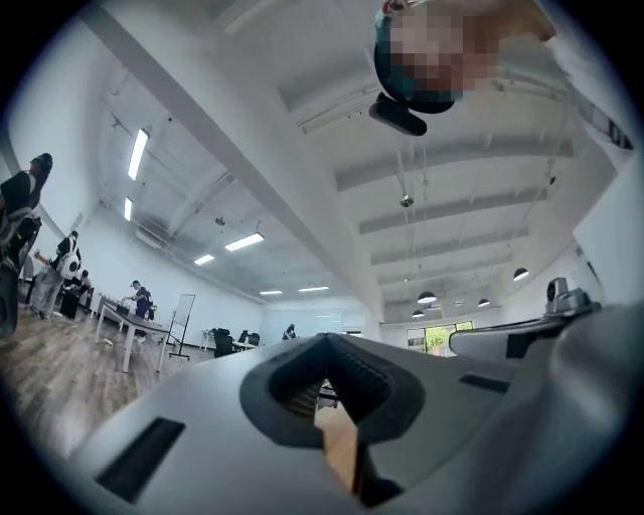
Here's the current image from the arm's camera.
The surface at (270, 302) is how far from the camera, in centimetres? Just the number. 635.8
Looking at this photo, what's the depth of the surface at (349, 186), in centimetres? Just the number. 240.1
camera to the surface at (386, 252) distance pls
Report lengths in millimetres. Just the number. 4289
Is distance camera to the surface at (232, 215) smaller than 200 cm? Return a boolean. False
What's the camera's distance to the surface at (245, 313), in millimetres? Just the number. 6030
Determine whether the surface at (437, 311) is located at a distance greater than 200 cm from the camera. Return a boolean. True
